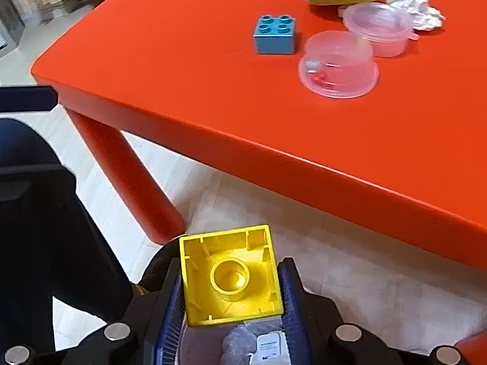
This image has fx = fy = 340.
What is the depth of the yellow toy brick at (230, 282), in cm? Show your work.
True size ≈ 3.1 cm
Endpoints: (223, 231), (236, 322)
Apparent size = √((236 − 223)² + (322 − 231)²) = 92 px
Depth = focal length × true size ÷ apparent size = 340 × 3.1 ÷ 92 = 11.5 cm
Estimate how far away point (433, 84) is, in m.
0.21
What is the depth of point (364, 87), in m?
0.22
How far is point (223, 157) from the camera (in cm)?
24.4
